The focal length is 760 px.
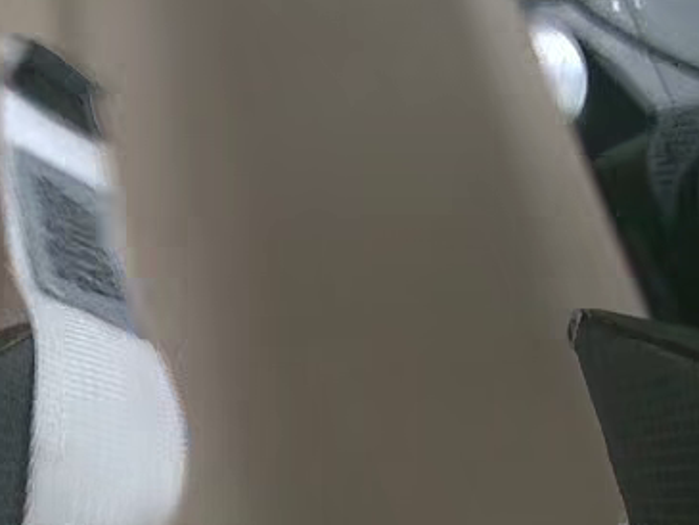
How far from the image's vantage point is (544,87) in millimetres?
200

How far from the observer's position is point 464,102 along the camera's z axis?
0.19m

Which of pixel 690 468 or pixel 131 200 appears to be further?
pixel 131 200

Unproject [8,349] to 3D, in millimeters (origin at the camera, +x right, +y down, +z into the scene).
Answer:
(-40, 10, 84)

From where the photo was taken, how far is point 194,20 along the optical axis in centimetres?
17.9

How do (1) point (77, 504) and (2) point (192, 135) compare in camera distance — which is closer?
(1) point (77, 504)

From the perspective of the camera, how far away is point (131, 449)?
0.10 metres

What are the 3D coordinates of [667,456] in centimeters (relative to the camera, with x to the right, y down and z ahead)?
(3.4, 2.1, 8.5)

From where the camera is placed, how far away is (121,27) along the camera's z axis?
17.4cm

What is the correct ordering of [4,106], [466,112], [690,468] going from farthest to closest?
[466,112] → [4,106] → [690,468]

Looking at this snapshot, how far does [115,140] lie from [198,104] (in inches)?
0.83

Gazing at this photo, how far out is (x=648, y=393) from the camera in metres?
0.09

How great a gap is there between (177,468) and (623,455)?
0.06 metres

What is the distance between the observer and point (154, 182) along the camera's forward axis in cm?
15.9

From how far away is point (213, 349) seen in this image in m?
0.15

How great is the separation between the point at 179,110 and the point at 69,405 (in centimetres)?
9.5

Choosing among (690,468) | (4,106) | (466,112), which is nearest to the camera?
(690,468)

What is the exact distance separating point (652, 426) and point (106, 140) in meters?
0.12

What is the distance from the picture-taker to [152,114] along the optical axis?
16.6 cm

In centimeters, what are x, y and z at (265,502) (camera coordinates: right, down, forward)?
(-1.6, 4.5, 13.6)

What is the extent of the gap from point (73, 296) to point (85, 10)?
97 millimetres

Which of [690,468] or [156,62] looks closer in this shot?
[690,468]

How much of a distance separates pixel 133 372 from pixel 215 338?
0.04m
